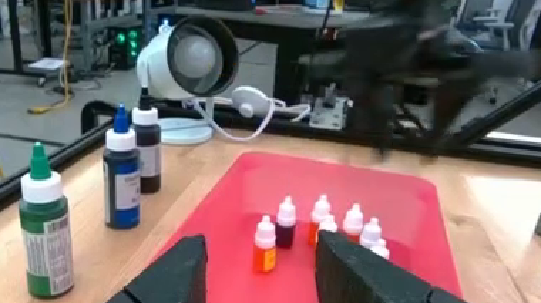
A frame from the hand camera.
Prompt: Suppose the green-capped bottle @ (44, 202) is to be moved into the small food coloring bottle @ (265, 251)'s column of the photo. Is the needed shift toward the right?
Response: Yes.

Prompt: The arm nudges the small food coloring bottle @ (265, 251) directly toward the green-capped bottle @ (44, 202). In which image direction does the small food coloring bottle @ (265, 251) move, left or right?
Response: Left.

